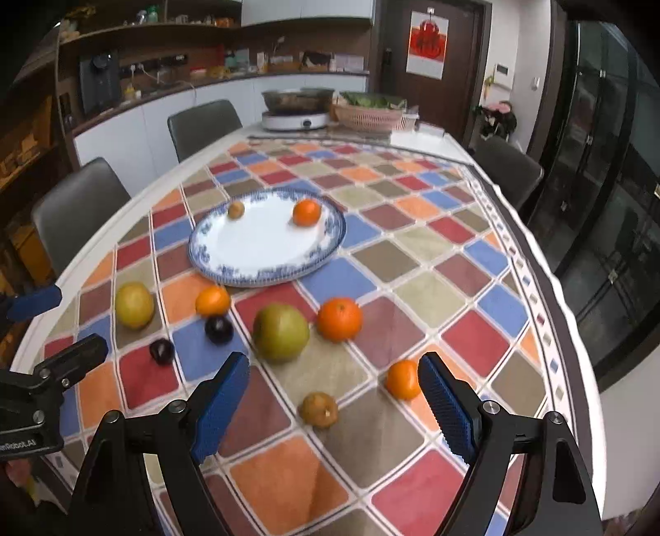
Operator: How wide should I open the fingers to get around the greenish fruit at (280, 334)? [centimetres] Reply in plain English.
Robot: The greenish fruit at (280, 334) is approximately 4.7 centimetres in width.
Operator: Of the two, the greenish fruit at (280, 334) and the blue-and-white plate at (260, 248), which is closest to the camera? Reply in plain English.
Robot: Between the greenish fruit at (280, 334) and the blue-and-white plate at (260, 248), the lens is nearest to the greenish fruit.
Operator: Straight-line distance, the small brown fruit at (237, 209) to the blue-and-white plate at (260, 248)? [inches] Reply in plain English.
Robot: Taking depth into account, the small brown fruit at (237, 209) and the blue-and-white plate at (260, 248) are 3.6 inches apart.
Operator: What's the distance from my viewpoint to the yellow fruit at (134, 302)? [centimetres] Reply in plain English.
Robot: In camera coordinates, the yellow fruit at (134, 302) has a depth of 20.4 centimetres.
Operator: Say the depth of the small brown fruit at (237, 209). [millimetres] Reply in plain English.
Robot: The small brown fruit at (237, 209) lies at roughly 354 millimetres from the camera.
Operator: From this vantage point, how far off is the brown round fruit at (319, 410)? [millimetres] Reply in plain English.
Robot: Seen from the camera, the brown round fruit at (319, 410) lies at a depth of 169 millimetres.
